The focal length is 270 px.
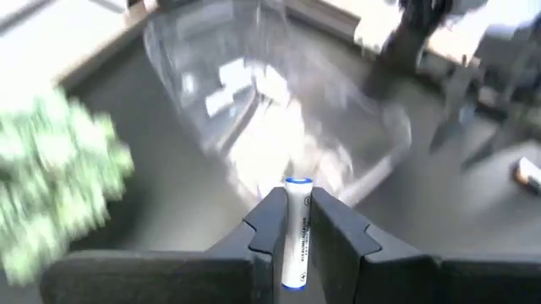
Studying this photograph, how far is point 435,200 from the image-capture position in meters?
0.350

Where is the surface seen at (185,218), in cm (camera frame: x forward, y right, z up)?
(29.8, -9.5, -7.0)

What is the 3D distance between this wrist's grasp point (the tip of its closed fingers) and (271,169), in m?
0.229

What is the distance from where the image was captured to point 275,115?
1.232 ft

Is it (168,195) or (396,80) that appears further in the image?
(396,80)

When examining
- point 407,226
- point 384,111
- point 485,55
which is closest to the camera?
point 485,55

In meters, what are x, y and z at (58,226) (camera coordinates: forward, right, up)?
(0.197, -0.156, -0.053)

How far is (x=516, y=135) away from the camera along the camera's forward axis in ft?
0.910

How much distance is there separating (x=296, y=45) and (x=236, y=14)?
11.5cm

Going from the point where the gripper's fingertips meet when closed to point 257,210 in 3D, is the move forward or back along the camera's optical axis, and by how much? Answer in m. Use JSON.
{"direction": "back", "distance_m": 0.028}

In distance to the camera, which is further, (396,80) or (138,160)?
(396,80)

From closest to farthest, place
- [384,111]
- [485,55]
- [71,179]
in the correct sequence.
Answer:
[71,179], [485,55], [384,111]

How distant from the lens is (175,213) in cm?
29.9

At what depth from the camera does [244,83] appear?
39.2 centimetres

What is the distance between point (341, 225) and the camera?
0.072m

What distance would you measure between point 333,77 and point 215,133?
20.6cm

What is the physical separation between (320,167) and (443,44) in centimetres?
33.5

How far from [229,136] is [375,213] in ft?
0.670

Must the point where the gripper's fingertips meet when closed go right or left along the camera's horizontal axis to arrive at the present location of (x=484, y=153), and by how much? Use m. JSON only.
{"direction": "right", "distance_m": 0.218}

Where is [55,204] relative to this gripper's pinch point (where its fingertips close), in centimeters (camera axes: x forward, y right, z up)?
(8.3, -16.5, -1.7)

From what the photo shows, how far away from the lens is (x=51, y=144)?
19.0 cm

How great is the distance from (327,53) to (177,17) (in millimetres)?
248

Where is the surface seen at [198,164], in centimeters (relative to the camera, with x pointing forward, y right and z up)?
(32.8, -8.9, -1.2)

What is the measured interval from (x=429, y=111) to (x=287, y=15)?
286mm

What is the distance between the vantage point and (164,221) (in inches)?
11.56

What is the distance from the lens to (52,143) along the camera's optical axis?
192mm

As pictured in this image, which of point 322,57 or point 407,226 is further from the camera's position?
point 322,57
